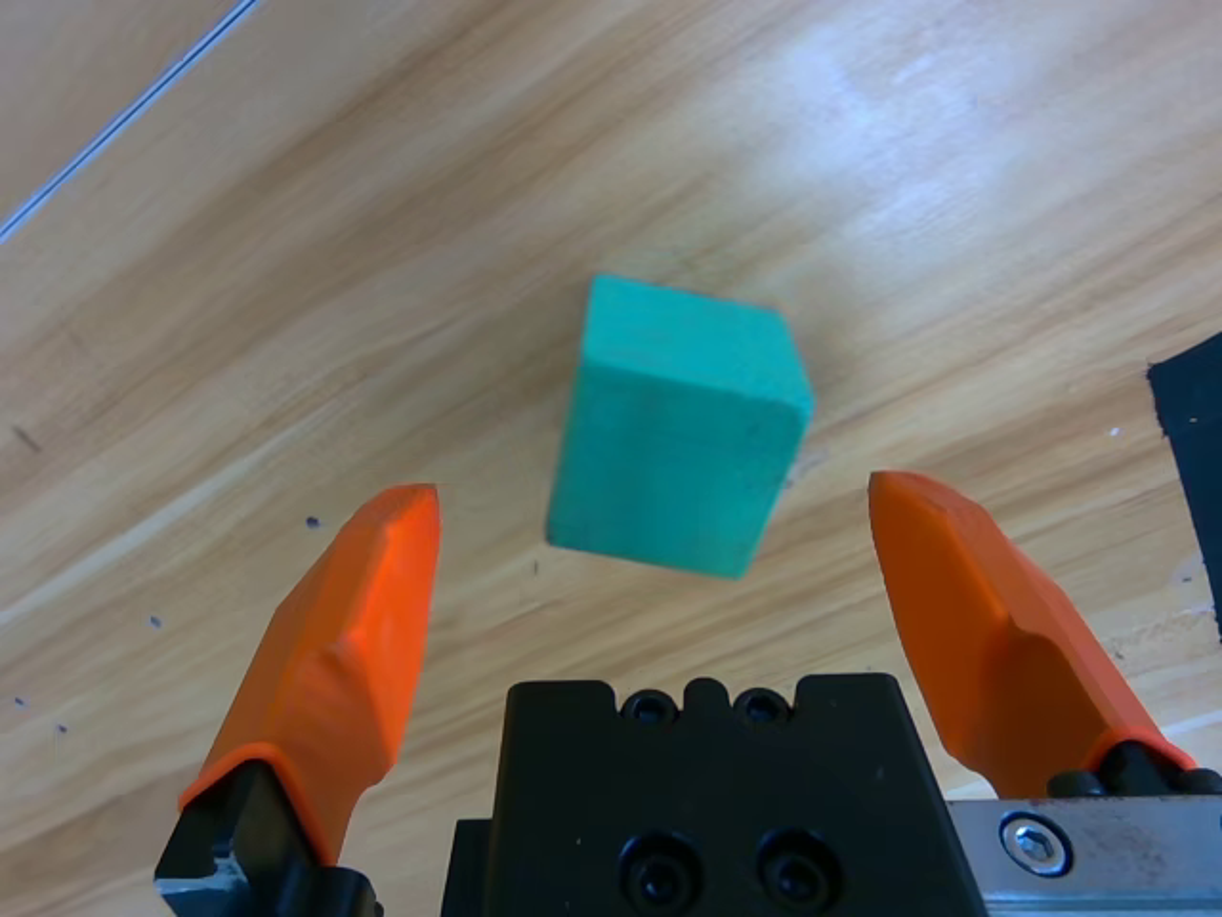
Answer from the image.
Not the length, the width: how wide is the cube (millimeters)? 40 millimetres.
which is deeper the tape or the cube The tape.
